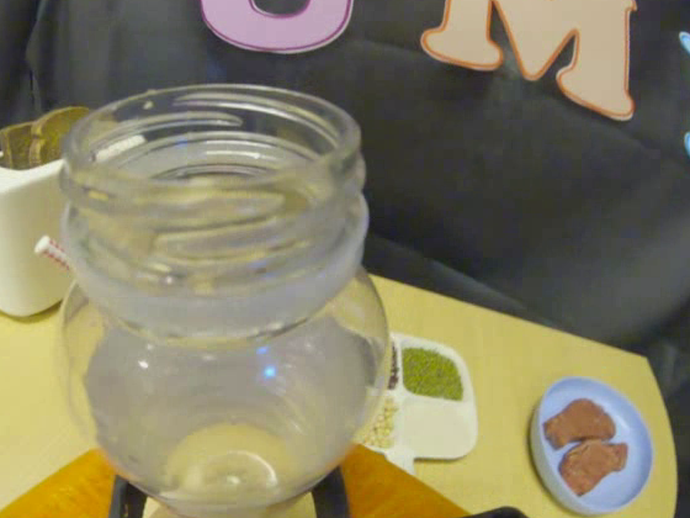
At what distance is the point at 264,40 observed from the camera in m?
0.539

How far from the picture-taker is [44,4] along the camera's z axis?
1.745ft

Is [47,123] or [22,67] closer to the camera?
[47,123]

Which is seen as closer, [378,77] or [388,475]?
[388,475]

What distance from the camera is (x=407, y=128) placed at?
0.565 metres

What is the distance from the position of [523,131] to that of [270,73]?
0.391 m

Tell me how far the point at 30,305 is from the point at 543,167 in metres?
0.680

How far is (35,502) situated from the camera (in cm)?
6.3

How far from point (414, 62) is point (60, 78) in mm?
732

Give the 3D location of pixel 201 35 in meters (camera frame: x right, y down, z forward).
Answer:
(-0.207, -0.438, 0.551)

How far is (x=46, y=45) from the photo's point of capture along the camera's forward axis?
58.9cm

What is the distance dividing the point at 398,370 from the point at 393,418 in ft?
0.196

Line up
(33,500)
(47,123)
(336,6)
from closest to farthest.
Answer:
(33,500)
(47,123)
(336,6)

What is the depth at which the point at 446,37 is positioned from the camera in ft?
1.566

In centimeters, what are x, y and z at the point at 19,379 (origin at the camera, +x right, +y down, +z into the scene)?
(-28.3, 12.4, 25.8)

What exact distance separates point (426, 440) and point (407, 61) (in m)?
0.532

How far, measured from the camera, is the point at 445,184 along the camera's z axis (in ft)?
1.936

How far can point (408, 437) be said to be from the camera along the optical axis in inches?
12.02

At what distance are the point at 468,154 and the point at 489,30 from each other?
0.219 m

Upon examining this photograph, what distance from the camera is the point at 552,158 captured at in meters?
0.521

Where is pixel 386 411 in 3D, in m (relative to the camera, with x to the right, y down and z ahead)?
(0.041, 0.146, 0.324)

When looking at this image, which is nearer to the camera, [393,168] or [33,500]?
[33,500]

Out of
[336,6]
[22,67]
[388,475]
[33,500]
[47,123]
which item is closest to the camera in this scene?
[33,500]
